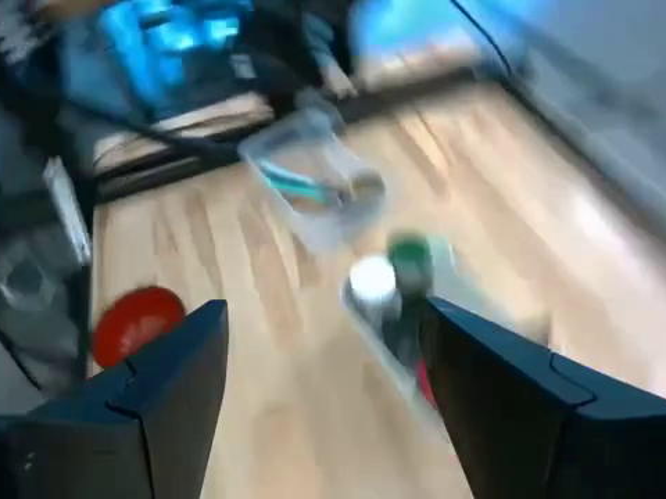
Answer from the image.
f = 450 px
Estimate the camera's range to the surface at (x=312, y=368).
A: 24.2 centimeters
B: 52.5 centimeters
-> B
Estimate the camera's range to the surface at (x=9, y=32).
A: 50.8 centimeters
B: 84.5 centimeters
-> A
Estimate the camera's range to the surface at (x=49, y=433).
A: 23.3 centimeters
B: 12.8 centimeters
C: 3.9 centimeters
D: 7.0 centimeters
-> C
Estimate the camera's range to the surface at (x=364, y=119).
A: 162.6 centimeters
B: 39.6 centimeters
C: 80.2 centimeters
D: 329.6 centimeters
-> C
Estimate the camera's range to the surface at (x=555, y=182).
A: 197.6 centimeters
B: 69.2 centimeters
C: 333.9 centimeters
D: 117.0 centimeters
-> B
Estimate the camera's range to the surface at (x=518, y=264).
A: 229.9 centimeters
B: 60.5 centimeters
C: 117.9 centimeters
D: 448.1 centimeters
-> B
